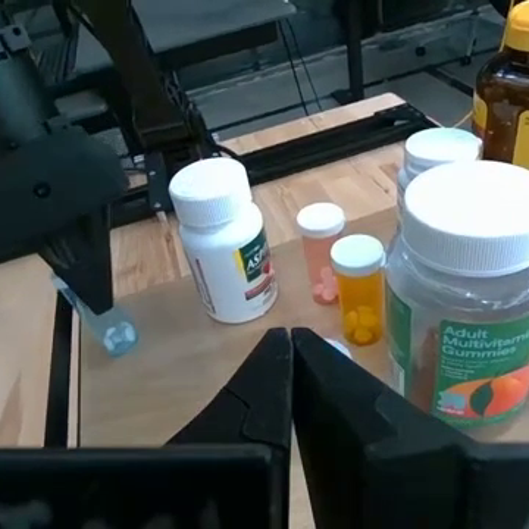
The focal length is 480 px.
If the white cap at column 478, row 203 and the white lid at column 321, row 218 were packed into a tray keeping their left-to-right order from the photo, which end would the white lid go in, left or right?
Left.
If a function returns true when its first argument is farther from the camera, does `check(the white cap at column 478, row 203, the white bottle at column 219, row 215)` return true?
No.
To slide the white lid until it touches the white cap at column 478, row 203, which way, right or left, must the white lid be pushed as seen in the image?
Right.
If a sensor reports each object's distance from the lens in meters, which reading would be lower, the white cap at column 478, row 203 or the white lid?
The white cap.
